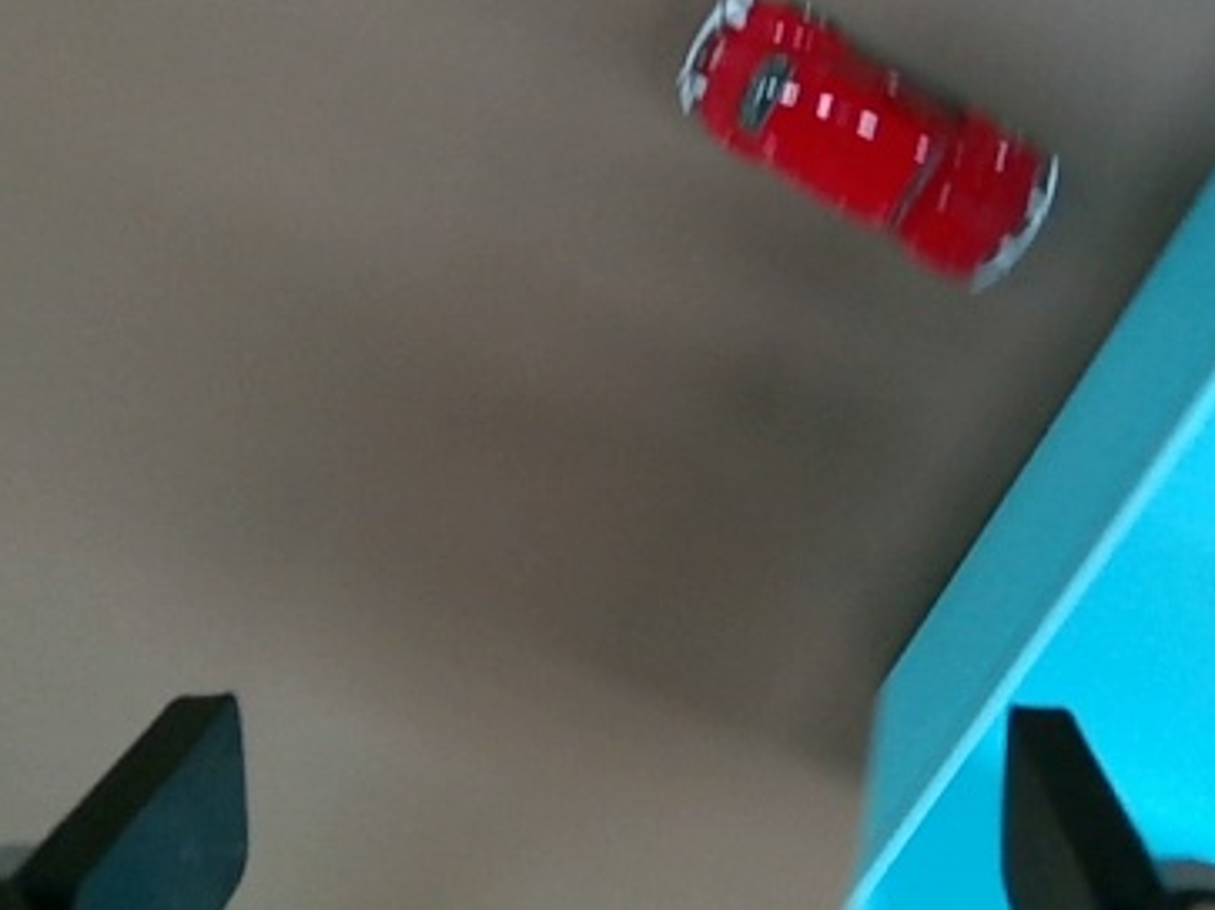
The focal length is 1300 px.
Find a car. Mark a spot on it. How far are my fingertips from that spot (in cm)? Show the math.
Where the fingertips would meet: at (636, 737), depth ≈ 16.4 cm
Car: at (774, 78), depth ≈ 37.4 cm
Forward = object depth - fingertip depth = 37.4 - 16.4 = 21.0 cm
Right of the fingertips ≈ 2.6 cm
Down from the fingertips ≈ -11.4 cm
Total distance = √(forward² + right² + down²) = √(21.0² + 2.6² + (-11.4)²) = 24.0 cm
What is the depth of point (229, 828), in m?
0.147
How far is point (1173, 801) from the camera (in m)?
0.474
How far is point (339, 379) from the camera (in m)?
0.452
